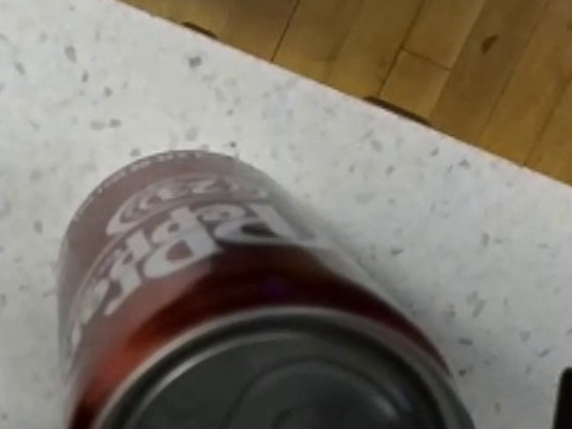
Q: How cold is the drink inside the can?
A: I can't tell from the photo.
Q: Which is nearest the camera out of the red can at (209, 251) and the point at (375, 230)? Use a full sentence.
A: In the depth comparison of the red can at (209, 251) and the point at (375, 230), the closer one is the red can at (209, 251).
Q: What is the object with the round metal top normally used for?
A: It is normally used to hold a drink.
Q: Checking: how far is the point at (220, 71) from my camera right now? (in centimetres) Use a full sentence.
A: In this image, the depth of the point at (220, 71) is roughly 23.4 centimetres.
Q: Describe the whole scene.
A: A dark red Dr Pepper can is on a white speckled surface, with its metal top toward the camera. Brown wooden flooring shows past the edge of the surface. Part of a dark object is visible at the right edge of the photo.
